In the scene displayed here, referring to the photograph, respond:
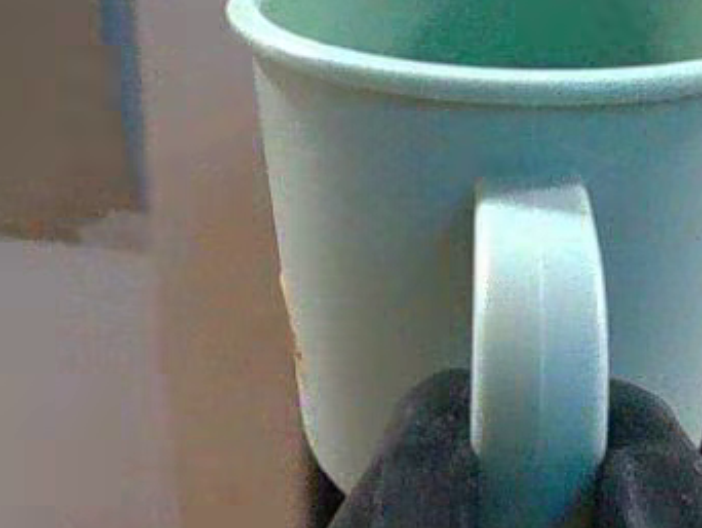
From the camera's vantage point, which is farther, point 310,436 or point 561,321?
point 310,436

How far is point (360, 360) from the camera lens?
119 mm

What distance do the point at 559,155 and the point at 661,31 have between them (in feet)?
0.230

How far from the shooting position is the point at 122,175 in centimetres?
44.3

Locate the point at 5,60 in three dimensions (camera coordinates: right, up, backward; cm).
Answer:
(-15.6, 9.2, -41.0)

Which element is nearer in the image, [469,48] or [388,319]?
[388,319]

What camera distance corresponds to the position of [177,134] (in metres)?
0.426

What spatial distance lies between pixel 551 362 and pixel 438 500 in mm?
17

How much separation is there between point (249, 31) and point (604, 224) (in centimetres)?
5.2

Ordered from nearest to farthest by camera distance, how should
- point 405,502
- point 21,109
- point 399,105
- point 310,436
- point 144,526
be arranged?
point 405,502 < point 399,105 < point 310,436 < point 21,109 < point 144,526

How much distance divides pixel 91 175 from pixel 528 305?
0.399m

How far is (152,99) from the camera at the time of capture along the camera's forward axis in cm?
41.6

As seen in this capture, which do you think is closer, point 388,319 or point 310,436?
point 388,319

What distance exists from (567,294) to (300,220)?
49 mm

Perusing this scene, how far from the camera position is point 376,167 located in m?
0.098

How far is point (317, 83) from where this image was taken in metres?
0.099

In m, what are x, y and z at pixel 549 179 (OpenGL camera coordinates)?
(0.022, 0.009, -0.089)

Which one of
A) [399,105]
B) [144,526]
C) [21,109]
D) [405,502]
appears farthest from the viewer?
[144,526]

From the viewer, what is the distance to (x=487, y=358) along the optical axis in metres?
0.076

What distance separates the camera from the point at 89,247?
18.74 inches

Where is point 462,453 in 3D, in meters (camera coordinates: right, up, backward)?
(0.010, -0.018, -0.075)

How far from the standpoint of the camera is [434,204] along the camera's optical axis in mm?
96

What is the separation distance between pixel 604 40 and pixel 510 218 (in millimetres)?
81
